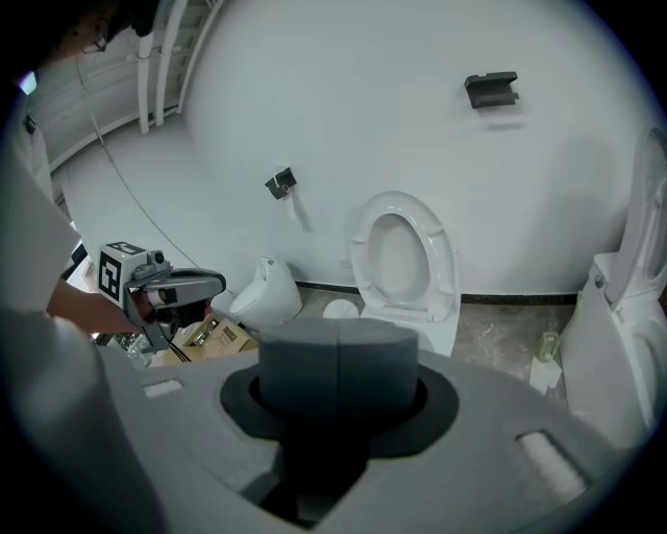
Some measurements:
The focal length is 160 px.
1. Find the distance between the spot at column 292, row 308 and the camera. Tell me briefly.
About 1.45 m from the camera.
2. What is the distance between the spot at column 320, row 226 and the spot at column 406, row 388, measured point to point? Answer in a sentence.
That's roughly 1.10 m.
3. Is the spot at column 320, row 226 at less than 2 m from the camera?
Yes
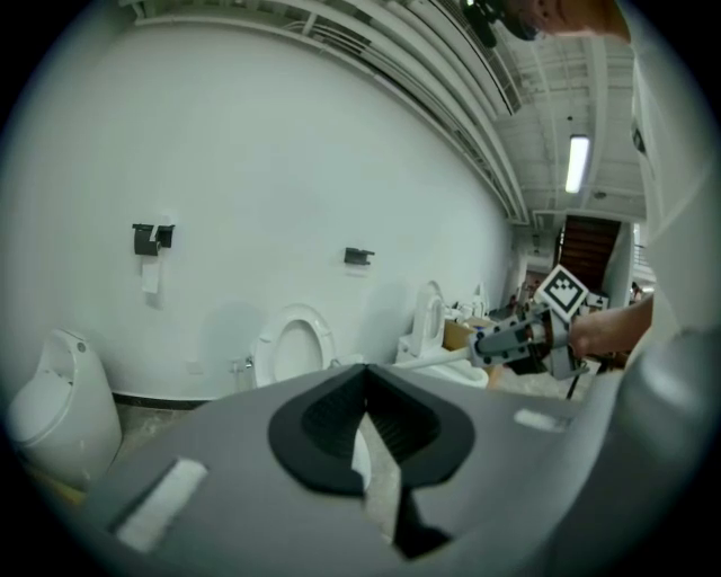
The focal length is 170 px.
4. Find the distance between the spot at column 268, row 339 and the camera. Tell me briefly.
About 0.60 m from the camera.
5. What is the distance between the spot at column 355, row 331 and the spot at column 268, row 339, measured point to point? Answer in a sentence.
That's roughly 0.76 m.
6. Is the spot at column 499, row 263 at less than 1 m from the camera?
No
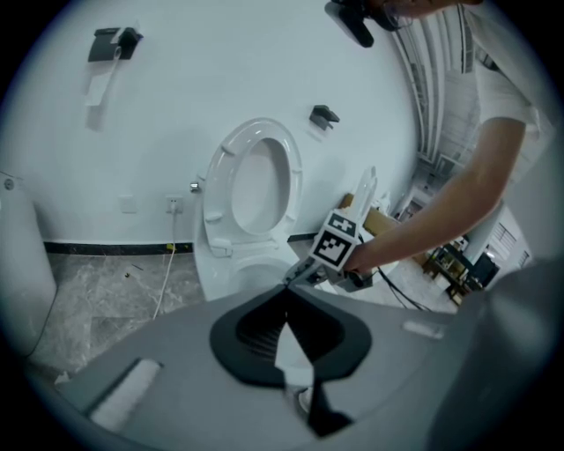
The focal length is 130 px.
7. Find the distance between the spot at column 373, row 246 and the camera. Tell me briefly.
About 0.21 m from the camera.
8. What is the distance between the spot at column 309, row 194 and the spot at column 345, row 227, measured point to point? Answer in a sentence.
That's roughly 0.94 m.
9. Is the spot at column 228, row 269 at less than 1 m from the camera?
Yes
